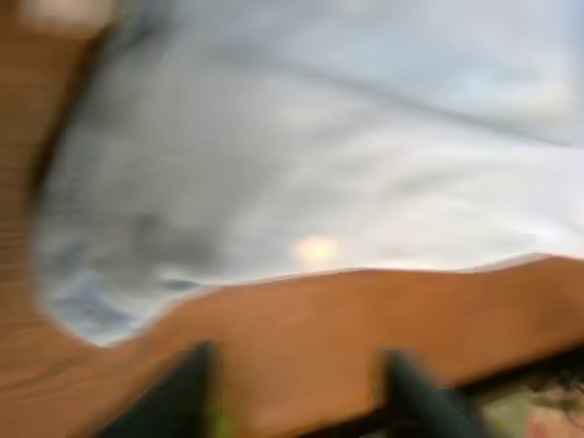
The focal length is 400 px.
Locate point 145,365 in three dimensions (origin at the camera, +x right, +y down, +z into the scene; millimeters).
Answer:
(-74, 75, 202)

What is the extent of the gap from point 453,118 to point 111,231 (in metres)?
0.134

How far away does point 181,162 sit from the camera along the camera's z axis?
129 mm

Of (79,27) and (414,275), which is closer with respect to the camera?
(79,27)

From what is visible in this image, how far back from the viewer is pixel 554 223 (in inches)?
9.31

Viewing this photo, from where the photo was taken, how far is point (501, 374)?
452 mm

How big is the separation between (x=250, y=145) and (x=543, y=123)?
0.437 ft

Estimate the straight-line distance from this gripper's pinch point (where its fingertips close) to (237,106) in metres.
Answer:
0.076

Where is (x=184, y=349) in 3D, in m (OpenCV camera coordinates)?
(-0.055, 0.067, 0.204)

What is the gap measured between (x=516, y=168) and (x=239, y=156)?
0.453 ft

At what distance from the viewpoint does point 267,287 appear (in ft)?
0.624

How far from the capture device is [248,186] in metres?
0.144

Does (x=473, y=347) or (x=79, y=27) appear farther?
(x=473, y=347)

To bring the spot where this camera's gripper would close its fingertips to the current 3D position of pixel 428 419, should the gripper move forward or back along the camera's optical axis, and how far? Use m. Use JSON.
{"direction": "back", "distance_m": 0.031}

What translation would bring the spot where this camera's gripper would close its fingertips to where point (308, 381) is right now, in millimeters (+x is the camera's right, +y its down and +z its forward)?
(11, 83, 189)

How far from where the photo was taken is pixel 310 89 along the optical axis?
12.4 centimetres

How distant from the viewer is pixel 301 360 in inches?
10.11

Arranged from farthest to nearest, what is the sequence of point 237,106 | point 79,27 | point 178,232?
point 178,232
point 237,106
point 79,27

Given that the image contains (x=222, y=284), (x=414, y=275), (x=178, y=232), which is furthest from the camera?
(x=414, y=275)

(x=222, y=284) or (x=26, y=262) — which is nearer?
(x=26, y=262)

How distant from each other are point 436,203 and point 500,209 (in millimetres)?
48

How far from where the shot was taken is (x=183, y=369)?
0.076 meters

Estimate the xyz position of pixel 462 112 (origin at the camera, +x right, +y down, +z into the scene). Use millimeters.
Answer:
(67, -42, 152)

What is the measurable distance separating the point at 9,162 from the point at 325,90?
3.71 inches

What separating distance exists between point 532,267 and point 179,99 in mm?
270

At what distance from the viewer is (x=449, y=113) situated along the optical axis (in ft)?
0.493

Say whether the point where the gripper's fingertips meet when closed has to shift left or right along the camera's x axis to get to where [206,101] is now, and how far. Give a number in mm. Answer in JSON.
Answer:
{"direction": "left", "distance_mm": 27}
